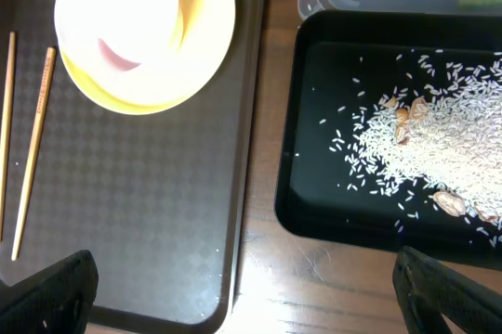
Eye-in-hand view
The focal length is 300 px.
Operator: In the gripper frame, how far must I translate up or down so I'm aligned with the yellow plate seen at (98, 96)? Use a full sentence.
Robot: Relative to where the jaws point in the wrist view, the yellow plate seen at (98, 96) is 1 cm up.
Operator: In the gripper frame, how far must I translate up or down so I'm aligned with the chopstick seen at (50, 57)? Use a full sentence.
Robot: Relative to where the jaws point in the wrist view, the chopstick seen at (50, 57) is 4 cm up.
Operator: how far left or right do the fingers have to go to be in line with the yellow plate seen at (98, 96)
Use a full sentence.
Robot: Relative to the jaws, the side-to-side position of the yellow plate seen at (98, 96) is 14 cm left.
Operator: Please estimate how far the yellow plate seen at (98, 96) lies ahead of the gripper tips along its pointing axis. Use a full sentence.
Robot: The along-axis distance from the fingertips to the yellow plate seen at (98, 96) works out to 23 cm.
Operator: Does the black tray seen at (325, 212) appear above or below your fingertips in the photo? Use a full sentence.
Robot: The black tray seen at (325, 212) appears above the fingertips in the photo.
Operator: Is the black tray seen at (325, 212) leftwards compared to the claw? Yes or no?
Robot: no
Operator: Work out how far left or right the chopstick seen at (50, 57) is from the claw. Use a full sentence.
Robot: Compared with the fingertips, the chopstick seen at (50, 57) sits off to the side by 21 cm left.
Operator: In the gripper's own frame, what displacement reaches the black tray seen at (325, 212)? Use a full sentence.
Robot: In the end effector's own frame, reaching the black tray seen at (325, 212) takes a move of 8 cm right, 9 cm down and 17 cm forward.
